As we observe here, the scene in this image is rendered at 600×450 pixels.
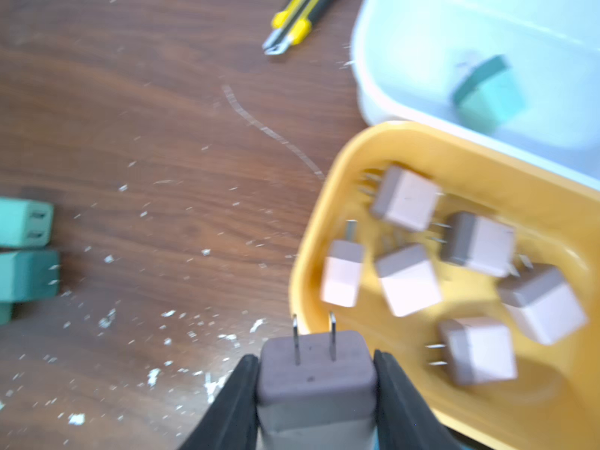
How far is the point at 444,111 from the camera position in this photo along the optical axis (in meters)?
0.240

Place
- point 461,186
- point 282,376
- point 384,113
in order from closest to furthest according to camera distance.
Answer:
1. point 282,376
2. point 384,113
3. point 461,186

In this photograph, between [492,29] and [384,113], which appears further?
[492,29]

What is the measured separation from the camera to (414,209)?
0.682 ft

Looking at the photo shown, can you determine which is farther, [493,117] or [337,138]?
[337,138]

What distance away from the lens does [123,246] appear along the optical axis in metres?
0.264

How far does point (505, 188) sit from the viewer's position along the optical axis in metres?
0.184

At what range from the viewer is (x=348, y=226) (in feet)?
0.707

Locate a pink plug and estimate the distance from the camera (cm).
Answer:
[315,389], 7.4 cm

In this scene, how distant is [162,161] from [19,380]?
0.242m

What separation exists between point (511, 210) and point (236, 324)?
263 millimetres

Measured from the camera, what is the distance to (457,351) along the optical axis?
19.2 centimetres

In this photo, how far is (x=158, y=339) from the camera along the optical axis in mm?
247

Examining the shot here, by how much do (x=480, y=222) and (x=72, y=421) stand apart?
405 mm

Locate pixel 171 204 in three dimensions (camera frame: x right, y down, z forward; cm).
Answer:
(-13.2, -1.9, 26.5)

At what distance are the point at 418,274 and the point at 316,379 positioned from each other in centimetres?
15.5

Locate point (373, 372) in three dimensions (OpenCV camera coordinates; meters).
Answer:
(0.022, 0.041, 0.075)

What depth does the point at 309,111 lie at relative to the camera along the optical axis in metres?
0.263
